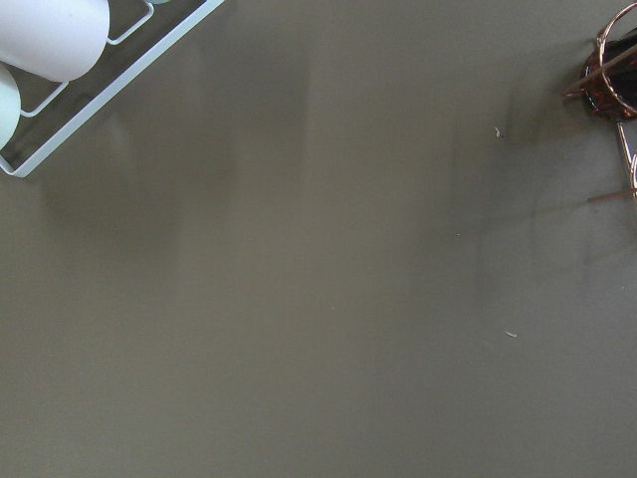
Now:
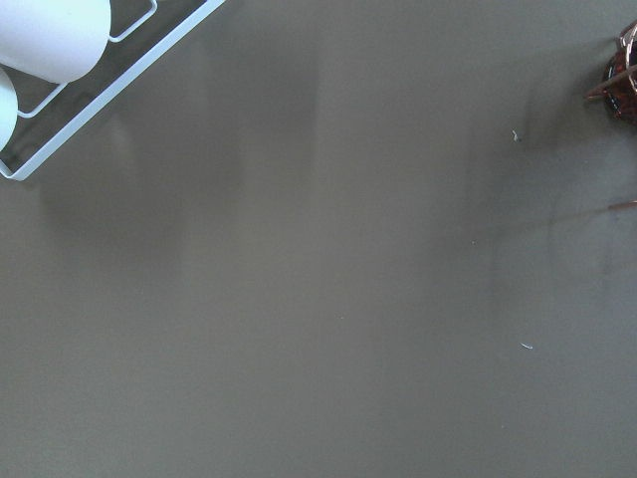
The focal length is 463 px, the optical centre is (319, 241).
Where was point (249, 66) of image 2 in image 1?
[242, 67]
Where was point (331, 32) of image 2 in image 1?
[321, 34]
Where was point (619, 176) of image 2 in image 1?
[598, 170]
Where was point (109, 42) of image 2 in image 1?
[108, 44]
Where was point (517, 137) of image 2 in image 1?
[499, 134]
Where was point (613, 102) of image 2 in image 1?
[591, 99]
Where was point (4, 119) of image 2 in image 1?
[5, 119]
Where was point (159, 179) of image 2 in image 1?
[156, 175]
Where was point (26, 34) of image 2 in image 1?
[30, 34]
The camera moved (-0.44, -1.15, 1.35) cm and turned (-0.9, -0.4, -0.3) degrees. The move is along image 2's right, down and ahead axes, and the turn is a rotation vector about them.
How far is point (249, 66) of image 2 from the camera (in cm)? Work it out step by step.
In image 1: (242, 67)
Lens distortion: small
Without the rotation = (242, 67) rotated by (0.9, 0.4, 0.3) degrees = (246, 58)
Parallax in y = 58 - 66 = -8 px, too small to triangulate
Depth by eye ≈ 36.1 cm
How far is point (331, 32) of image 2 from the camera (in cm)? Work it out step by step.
In image 1: (321, 34)
Lens distortion: small
Without the rotation = (321, 34) rotated by (0.9, 0.4, 0.3) degrees = (325, 25)
Parallax in y = 25 - 32 = -7 px, too small to triangulate
Depth by eye ≈ 36.2 cm
